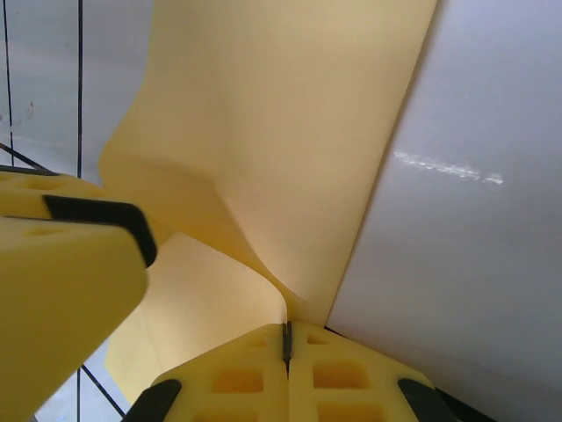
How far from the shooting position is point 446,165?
2.62 inches

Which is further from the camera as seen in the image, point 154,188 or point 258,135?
point 154,188

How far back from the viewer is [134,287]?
0.223 feet

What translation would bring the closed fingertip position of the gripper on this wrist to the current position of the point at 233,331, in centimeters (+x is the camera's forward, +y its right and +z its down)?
(1.5, -1.7, 0.2)

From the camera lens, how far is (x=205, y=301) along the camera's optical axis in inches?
4.54

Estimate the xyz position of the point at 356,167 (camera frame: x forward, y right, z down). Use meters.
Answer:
(0.078, 0.017, -0.011)

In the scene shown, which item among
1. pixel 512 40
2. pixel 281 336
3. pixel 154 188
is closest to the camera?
pixel 512 40

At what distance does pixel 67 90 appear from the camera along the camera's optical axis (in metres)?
0.164

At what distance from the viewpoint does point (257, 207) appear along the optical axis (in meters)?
0.097

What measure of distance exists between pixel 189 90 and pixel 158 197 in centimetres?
4.0

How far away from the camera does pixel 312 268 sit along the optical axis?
8.8 centimetres

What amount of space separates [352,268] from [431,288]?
0.018 meters

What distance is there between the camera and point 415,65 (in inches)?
2.66

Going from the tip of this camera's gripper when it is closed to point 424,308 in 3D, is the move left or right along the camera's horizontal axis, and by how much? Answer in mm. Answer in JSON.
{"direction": "right", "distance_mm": 28}

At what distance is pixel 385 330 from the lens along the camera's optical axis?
0.078 m

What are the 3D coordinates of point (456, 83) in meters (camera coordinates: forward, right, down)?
(0.064, 0.033, -0.024)

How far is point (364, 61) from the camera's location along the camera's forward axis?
73 millimetres

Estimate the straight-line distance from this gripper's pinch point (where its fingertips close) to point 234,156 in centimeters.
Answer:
5.4

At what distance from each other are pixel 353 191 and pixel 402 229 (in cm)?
1.4

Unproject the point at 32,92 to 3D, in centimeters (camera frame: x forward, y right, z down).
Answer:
(19.1, -13.8, -6.8)

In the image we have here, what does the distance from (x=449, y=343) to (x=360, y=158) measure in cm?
4.3

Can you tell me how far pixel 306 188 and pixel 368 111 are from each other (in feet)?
0.076

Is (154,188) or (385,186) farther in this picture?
(154,188)

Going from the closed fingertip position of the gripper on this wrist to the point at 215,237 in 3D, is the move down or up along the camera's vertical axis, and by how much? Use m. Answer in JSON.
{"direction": "up", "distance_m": 0.027}

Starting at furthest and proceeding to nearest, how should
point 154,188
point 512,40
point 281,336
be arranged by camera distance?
point 154,188, point 281,336, point 512,40
